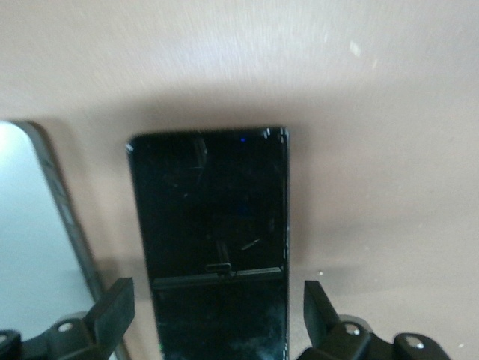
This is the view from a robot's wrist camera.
Query: Distance of the black phone seen at x=210, y=233 from the gripper fingertips?
Result: around 0.046 m
